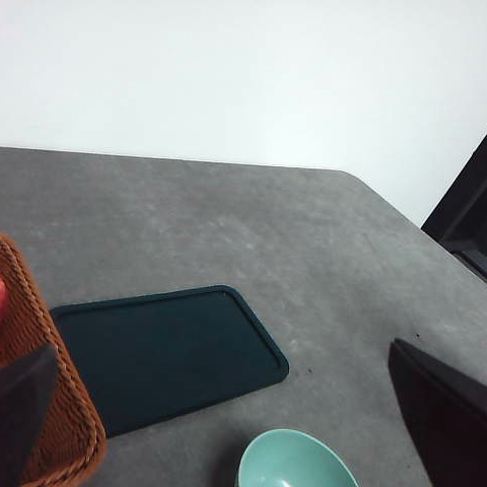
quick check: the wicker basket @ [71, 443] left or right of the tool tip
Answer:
left
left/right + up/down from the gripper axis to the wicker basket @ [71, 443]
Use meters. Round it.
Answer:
left by 0.12, down by 0.21
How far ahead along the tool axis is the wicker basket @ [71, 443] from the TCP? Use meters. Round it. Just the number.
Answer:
0.18
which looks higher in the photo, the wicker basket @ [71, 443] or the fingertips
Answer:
the fingertips
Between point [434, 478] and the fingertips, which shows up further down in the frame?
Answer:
point [434, 478]
